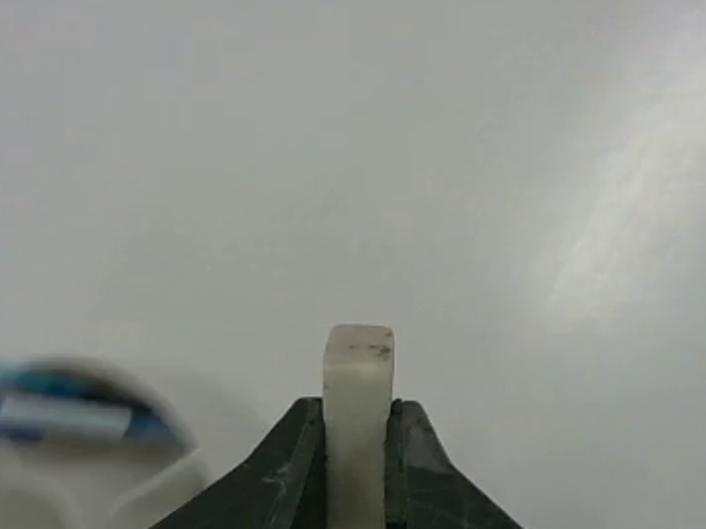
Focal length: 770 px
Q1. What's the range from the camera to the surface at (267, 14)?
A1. 41.1 centimeters.

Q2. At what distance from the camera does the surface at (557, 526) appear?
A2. 33.1 centimeters.

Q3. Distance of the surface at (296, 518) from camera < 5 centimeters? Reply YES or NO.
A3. NO.

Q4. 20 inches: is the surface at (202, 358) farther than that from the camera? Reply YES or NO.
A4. NO.

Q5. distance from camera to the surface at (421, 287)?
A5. 36.5 centimeters.

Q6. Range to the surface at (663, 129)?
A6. 34.8 centimeters.

